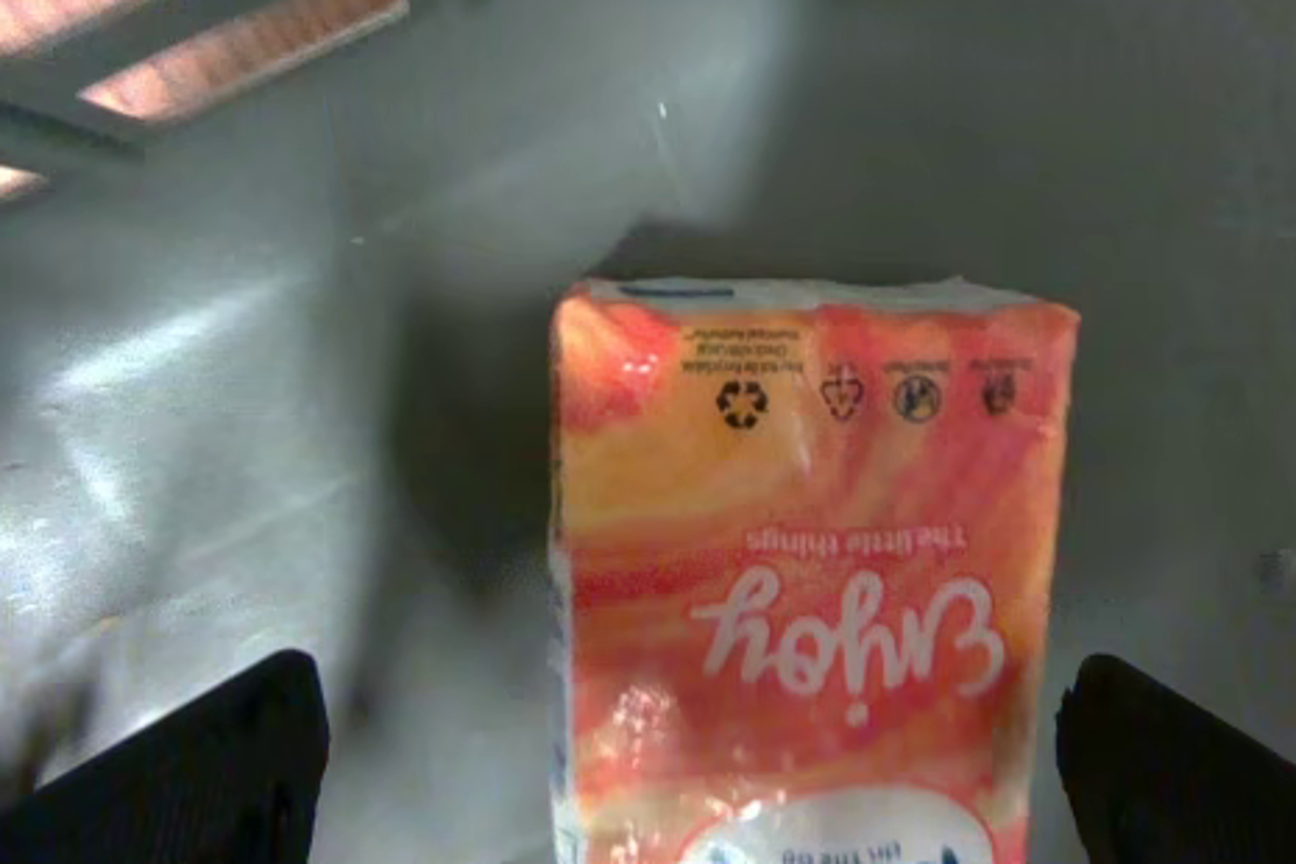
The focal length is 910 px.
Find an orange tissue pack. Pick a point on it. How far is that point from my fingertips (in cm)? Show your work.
Where the fingertips would meet: pixel (678, 704), depth: about 9.5 cm
Orange tissue pack: pixel (812, 425), depth: about 8.6 cm
Ahead = object depth - fingertip depth = 8.6 - 9.5 = -0.9 cm
Right of the fingertips: about 1.3 cm
Down from the fingertips: about -3.0 cm
Straight-line distance = sqrt(ahead^2 + right^2 + down^2) = sqrt((-0.9)^2 + 1.3^2 + (-3.0)^2) = 3.4 cm
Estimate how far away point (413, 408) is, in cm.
11.2
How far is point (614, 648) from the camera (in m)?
0.087
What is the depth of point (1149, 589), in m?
0.135
